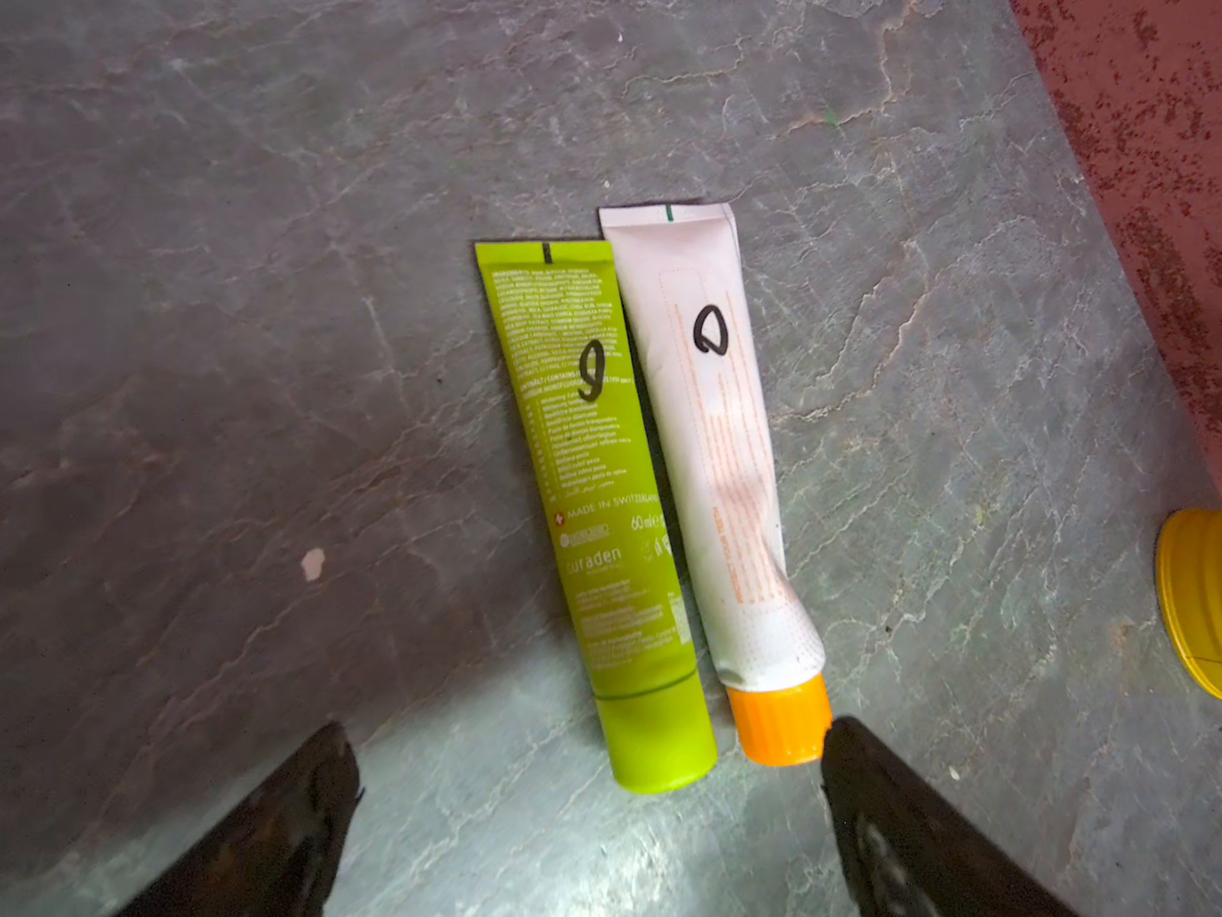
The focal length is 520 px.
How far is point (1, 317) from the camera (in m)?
0.119
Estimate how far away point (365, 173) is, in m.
0.155
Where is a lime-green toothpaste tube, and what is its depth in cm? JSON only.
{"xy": [551, 284], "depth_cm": 16.3}
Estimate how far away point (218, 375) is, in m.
0.132
